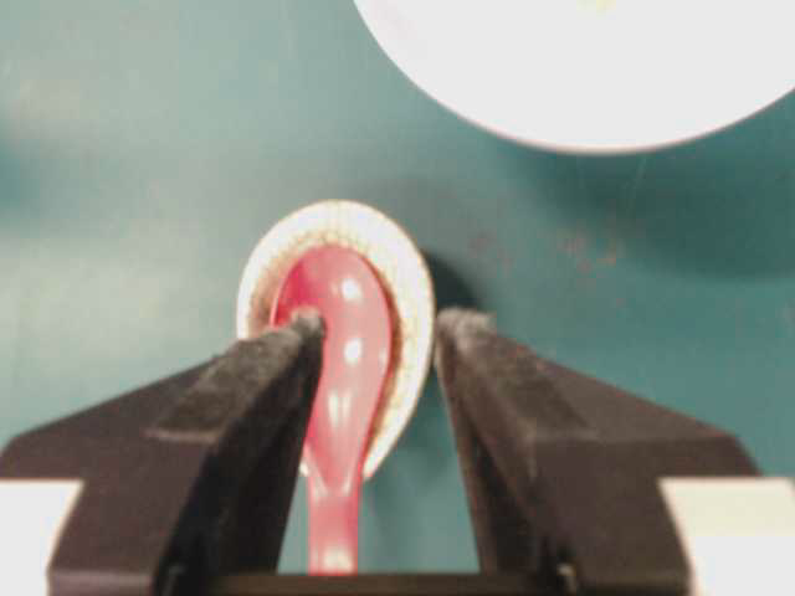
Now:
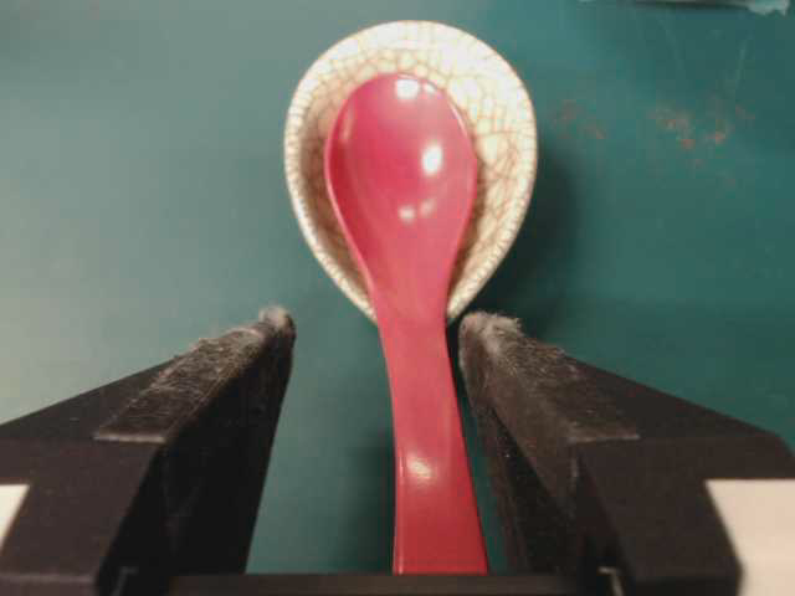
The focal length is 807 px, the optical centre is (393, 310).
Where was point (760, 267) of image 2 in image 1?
[630, 385]
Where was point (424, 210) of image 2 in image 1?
[350, 366]
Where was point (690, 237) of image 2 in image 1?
[574, 359]
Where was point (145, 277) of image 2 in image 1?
hidden
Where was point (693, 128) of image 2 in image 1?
[588, 251]
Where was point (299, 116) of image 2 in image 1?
[249, 295]
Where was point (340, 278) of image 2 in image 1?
hidden
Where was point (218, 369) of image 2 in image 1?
on the gripper
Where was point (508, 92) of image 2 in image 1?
[411, 267]
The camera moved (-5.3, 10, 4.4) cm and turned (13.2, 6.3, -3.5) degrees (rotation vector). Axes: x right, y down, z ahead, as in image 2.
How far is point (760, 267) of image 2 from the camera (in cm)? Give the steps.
Same point in image 1: (630, 385)
Lens distortion: small
Corrected for the turn = (630, 385) rotated by (-13.2, -6.3, 3.5) degrees = (535, 588)
Parallax in y = 588 - 267 = 321 px
Pixels from centre = 588 - 310 = 278 px
Depth = (focal length · move down - pixels from centre · move ahead) / parallax = (807 · 10 - 278 · 4.4) / 321 = (8070 - 1223.2) / 321 = 6846.8 / 321 = 21.3 cm
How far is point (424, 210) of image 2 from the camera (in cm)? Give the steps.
Same point in image 1: (350, 366)
Lens distortion: small
Corrected for the turn = (350, 366) rotated by (-13.2, -6.3, 3.5) degrees = (246, 556)
Parallax in y = 556 - 210 = 346 px
Pixels from centre = 556 - 310 = 246 px
Depth = (focal length · move down - pixels from centre · move ahead) / parallax = (807 · 10 - 246 · 4.4) / 346 = (8070 - 1082.4) / 346 = 6987.6 / 346 = 20.2 cm
